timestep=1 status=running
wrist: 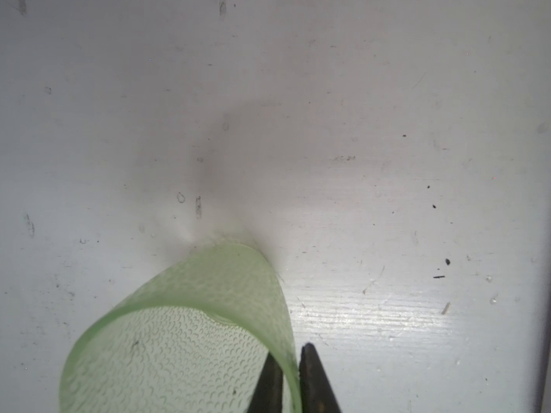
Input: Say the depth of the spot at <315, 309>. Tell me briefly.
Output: About 15.6 centimeters from the camera.
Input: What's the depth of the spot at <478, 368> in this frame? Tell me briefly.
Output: Roughly 15.7 centimeters.
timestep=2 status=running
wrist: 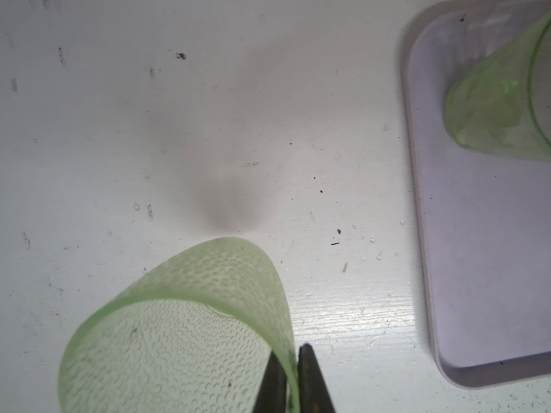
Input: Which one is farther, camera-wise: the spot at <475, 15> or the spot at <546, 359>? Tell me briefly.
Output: The spot at <546, 359> is further away.
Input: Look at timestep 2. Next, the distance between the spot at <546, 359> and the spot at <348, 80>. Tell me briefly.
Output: Roughly 26.7 centimeters.
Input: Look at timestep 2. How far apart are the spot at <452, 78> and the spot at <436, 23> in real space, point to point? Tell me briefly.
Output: They're about 3.6 centimeters apart.
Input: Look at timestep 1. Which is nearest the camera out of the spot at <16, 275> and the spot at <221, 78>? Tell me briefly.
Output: Pretty sure it's the spot at <221, 78>.
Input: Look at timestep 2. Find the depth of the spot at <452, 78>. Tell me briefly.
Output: Maybe 18.0 centimeters.
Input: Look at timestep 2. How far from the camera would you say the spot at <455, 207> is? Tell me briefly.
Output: Roughly 19.1 centimeters from the viewpoint.
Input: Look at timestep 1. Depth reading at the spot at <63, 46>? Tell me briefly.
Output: The depth is 13.7 centimeters.
